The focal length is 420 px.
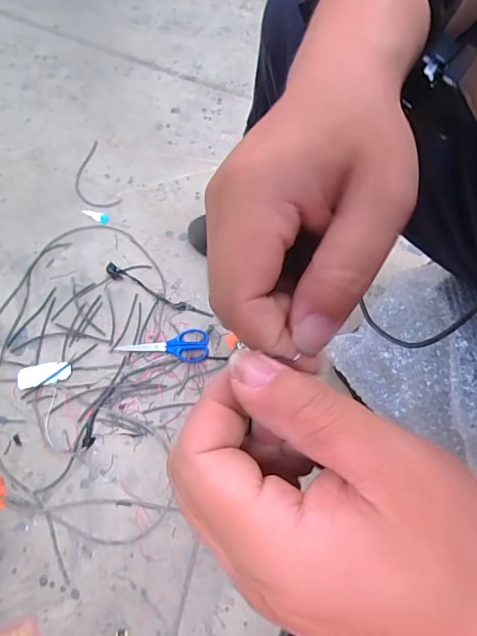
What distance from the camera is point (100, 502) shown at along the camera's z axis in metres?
0.686

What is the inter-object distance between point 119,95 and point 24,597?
3.208ft

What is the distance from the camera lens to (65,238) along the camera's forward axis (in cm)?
83.8

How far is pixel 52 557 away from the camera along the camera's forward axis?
65.8 cm

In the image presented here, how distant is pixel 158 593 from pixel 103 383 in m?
0.339

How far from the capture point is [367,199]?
0.141 meters

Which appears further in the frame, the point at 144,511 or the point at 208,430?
the point at 144,511

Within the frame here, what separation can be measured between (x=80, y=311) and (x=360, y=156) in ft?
2.350

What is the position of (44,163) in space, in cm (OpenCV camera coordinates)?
(-41.4, -33.0, 90.0)

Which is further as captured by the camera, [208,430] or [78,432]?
[78,432]

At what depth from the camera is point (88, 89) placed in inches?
38.57

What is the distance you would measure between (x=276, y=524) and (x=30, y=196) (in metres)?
0.920

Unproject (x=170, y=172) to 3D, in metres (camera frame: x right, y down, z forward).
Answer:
(-0.138, -0.296, 0.861)

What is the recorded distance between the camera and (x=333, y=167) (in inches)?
5.44

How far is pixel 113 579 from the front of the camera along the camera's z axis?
645 mm

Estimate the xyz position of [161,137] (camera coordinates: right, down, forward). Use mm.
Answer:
(-164, -384, 899)

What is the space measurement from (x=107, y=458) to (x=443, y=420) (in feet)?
1.676

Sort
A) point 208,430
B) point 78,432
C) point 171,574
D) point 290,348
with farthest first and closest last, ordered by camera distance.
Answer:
point 78,432 > point 171,574 > point 290,348 > point 208,430

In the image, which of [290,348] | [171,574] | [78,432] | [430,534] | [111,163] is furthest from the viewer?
[111,163]

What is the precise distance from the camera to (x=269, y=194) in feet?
0.445

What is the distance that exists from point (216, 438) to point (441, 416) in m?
0.426

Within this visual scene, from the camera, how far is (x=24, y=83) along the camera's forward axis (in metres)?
0.979

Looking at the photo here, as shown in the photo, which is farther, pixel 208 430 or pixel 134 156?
pixel 134 156
